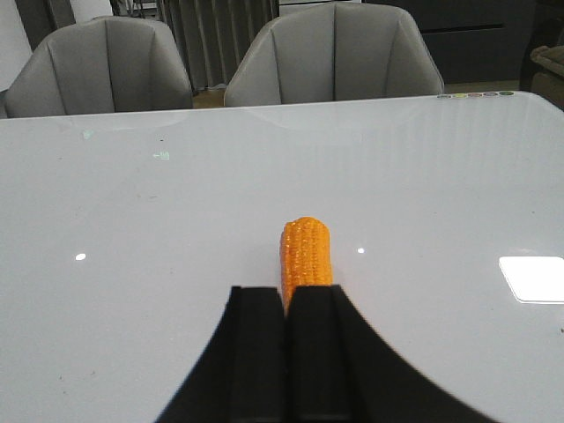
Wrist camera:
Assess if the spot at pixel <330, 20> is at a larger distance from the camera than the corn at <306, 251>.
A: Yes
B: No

A

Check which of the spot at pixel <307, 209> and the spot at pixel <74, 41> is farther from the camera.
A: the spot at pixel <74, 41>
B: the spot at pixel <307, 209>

A

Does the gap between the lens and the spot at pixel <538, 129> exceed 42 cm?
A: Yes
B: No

A

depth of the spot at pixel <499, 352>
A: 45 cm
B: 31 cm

B

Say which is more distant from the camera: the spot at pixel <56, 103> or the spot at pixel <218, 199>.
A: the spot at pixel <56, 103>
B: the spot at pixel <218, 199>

A

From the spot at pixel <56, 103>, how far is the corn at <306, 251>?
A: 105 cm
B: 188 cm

A

